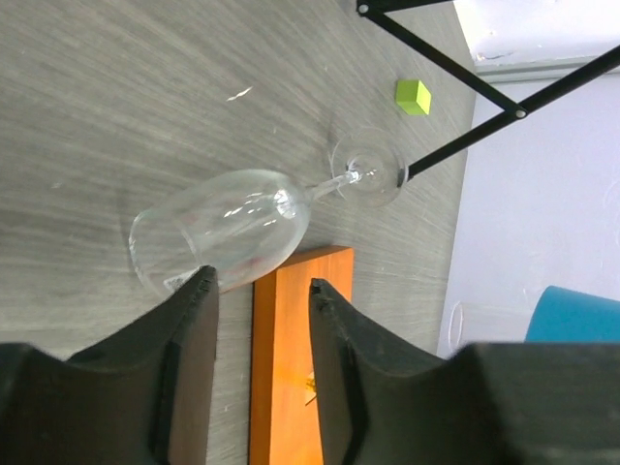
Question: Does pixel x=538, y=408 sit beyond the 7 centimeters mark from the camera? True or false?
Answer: False

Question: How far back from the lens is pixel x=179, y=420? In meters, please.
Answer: 0.079 meters

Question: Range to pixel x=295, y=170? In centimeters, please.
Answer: 31.7 centimeters

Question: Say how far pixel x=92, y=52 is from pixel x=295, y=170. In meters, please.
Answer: 0.171 meters

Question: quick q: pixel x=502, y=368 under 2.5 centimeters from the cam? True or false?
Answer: False

